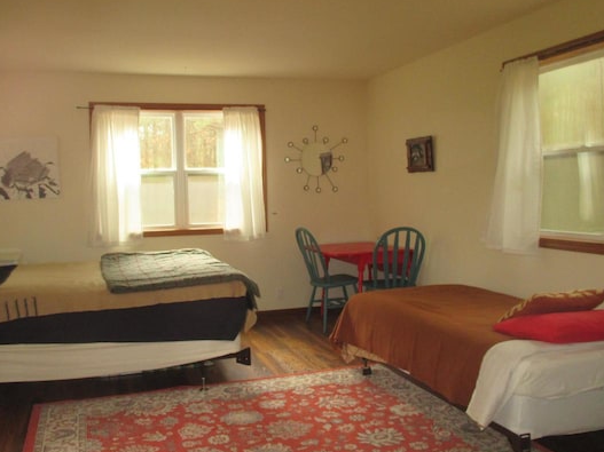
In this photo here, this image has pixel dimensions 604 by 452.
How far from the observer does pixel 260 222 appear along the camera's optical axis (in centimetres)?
558

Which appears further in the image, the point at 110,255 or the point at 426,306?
the point at 110,255

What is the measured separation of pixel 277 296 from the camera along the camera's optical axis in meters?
5.80

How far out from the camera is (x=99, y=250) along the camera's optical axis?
523 centimetres

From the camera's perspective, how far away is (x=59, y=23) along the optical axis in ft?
11.9

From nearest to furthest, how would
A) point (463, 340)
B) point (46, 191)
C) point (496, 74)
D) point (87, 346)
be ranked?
point (463, 340) → point (87, 346) → point (496, 74) → point (46, 191)

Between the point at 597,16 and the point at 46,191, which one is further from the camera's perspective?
the point at 46,191

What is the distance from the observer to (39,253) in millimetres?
5093

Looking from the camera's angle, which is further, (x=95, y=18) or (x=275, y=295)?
(x=275, y=295)

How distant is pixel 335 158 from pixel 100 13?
2.99 metres

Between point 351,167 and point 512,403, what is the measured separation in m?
3.75

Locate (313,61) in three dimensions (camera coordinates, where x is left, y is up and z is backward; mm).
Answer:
(-97, 1411, -4957)

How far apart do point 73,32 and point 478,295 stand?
10.6 ft

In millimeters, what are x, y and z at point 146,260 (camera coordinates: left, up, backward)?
(1200, -265, -4436)

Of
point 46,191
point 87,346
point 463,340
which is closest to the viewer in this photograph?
point 463,340

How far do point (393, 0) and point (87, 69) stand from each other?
2.84 metres

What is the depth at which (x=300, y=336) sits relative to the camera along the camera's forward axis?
5.03 metres

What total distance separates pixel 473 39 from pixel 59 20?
291 cm

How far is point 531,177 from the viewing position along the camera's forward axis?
3.76 meters

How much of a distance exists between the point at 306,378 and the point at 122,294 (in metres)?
1.34

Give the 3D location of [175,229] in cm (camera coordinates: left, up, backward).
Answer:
(120, -3, -550)

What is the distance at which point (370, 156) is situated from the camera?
6012 mm

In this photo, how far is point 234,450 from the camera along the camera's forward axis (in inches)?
112
